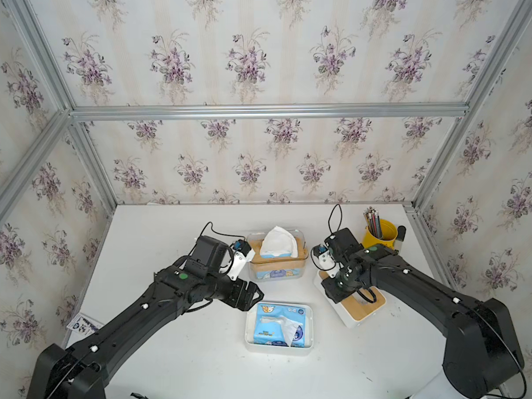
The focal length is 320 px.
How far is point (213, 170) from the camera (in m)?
1.160
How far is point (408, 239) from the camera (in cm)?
110.5
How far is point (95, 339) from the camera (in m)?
0.458
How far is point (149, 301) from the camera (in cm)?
52.6
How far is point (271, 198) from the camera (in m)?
1.257
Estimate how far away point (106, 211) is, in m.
1.233
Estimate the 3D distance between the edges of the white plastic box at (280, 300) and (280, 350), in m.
0.131
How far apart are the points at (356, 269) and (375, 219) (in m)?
0.393
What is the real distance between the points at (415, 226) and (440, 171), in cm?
21.1
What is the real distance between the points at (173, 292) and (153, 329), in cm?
6.8
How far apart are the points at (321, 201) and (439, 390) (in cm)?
82.2
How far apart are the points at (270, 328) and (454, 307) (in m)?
0.463
